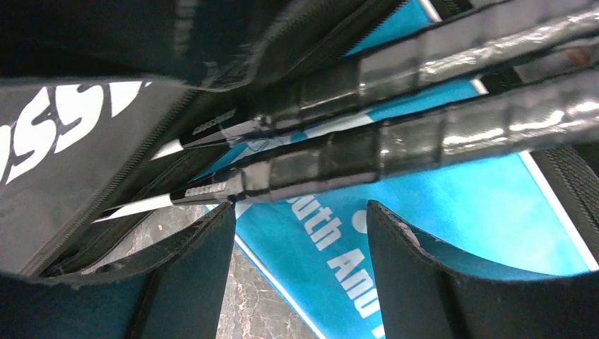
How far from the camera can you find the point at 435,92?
0.128 meters

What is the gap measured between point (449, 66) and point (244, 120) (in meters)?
0.087

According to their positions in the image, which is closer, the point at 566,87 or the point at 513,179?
the point at 566,87

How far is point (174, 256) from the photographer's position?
8.3 cm

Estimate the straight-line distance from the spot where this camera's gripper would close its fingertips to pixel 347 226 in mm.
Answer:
26

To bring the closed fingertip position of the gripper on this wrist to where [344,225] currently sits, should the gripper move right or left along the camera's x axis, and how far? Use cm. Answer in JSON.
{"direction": "right", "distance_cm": 2.2}

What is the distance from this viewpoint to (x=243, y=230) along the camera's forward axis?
176 mm

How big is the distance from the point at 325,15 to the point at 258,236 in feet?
0.388

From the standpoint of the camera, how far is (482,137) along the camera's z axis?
10.7 cm

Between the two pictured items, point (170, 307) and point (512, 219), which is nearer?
point (170, 307)

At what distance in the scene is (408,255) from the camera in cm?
8.9

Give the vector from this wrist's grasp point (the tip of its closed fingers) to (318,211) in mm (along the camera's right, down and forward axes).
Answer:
(10, 3, 10)

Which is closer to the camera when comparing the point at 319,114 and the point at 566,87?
the point at 566,87

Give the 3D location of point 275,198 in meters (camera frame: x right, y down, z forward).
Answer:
(-0.013, 0.013, 0.139)

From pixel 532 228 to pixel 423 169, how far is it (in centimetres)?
5.5

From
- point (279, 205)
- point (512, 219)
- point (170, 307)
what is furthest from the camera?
point (279, 205)

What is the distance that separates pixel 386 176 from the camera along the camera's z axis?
121 mm

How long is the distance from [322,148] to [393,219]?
4.0cm

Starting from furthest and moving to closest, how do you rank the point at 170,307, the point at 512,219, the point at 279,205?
the point at 279,205 > the point at 512,219 > the point at 170,307

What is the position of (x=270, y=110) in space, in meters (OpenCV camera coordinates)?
(-0.015, -0.027, 0.137)

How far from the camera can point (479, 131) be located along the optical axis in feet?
0.350

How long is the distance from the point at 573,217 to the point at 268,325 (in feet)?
0.546

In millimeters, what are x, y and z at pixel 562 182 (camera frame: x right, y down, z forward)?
(104, 5, 122)

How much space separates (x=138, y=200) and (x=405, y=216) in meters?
0.143

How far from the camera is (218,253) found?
116mm

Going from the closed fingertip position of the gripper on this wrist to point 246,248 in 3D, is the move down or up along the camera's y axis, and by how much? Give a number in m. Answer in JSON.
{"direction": "down", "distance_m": 0.026}

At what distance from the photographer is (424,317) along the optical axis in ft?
0.255
